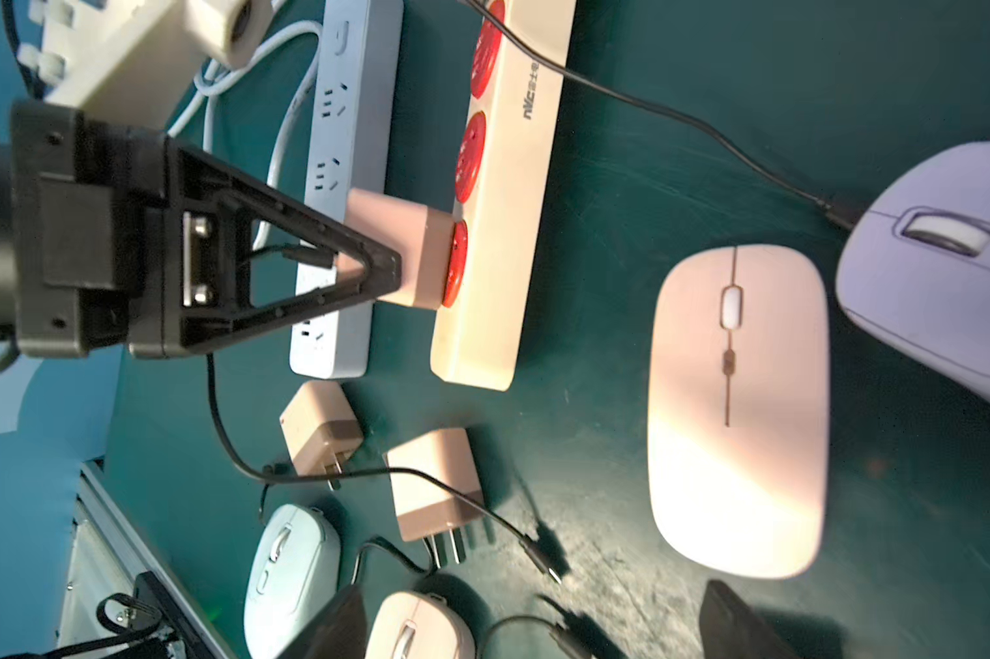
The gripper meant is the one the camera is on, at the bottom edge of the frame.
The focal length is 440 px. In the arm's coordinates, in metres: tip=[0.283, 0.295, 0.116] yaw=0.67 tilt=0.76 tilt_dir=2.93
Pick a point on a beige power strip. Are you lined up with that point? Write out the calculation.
Beige power strip: at (527, 170)
Where the gripper would land if it went straight down: (651, 526)
Offset right in the image ≈ -0.039 m
Offset up in the image ≈ 0.139 m
Image right, in the arm's axes = (cos(yaw), sin(yaw)) = (cos(0.67), sin(0.67)) = (0.784, 0.621)
Image up, in the arm's axes = (-sin(yaw), cos(yaw)) = (-0.621, 0.784)
Move = offset right × image right + offset up × image up = -0.039 × (0.784, 0.621) + 0.139 × (-0.621, 0.784) = (-0.117, 0.085) m
Target = tip + move = (0.283, 0.295) + (-0.117, 0.085) = (0.166, 0.380) m
Distance to move = √((-0.117)² + 0.085²) = 0.145 m
Lined up (within 0.02 m)? 0.145 ≥ 0.02, so no
